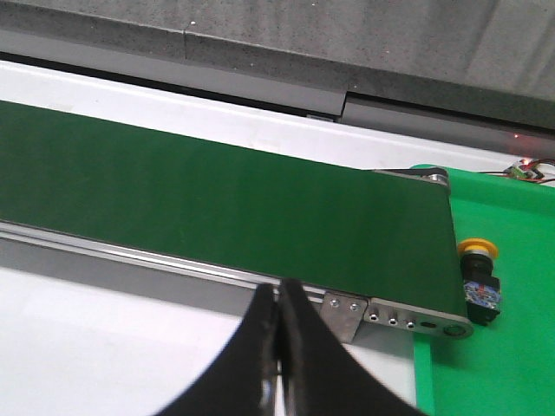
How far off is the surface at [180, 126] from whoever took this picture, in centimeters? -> ~55.8 centimeters
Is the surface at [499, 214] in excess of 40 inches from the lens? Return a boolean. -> False
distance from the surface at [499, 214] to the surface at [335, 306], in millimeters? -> ~280 millimeters
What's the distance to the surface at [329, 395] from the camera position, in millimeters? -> ~65 millimeters
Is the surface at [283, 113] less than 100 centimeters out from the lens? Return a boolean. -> True
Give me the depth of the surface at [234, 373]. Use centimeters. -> ~7.2 centimeters
